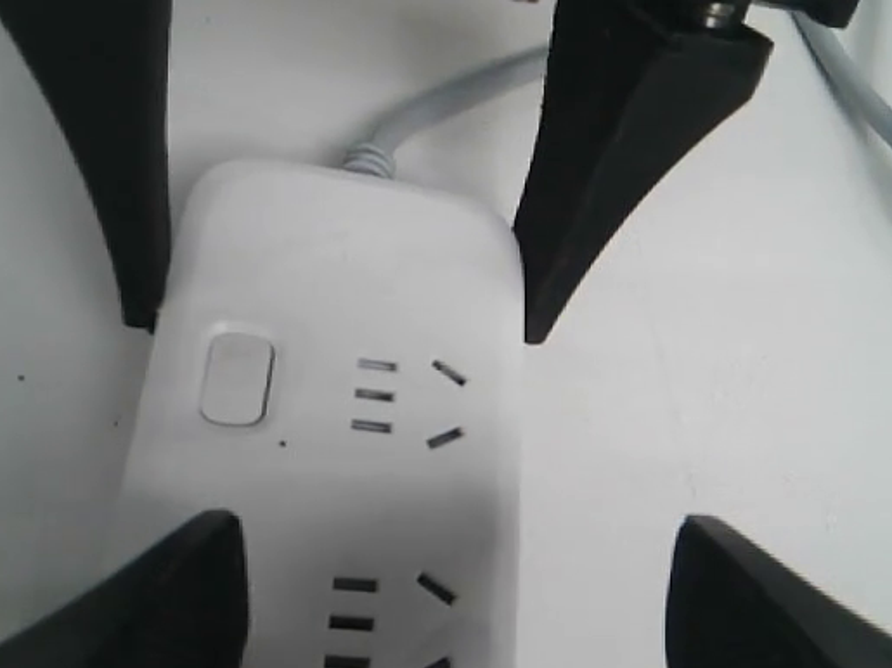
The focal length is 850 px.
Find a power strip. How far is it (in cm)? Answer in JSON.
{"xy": [333, 390], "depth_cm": 15.5}
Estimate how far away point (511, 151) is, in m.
0.221
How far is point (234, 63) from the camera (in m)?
0.212
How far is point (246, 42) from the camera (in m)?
0.215
